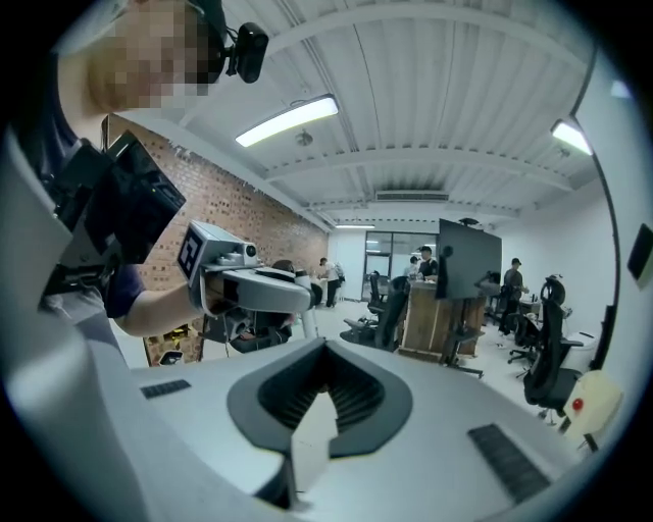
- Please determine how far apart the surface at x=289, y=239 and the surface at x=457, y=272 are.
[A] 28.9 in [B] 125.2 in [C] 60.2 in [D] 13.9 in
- [B]
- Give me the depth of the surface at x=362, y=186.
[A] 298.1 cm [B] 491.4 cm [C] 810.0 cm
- [A]
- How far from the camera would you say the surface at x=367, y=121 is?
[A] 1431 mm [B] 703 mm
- [A]
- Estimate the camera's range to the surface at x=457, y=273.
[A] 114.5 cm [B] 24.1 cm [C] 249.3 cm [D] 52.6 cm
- [A]
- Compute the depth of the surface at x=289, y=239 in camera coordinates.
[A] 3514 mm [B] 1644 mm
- [A]
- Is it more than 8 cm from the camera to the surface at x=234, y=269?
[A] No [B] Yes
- [B]
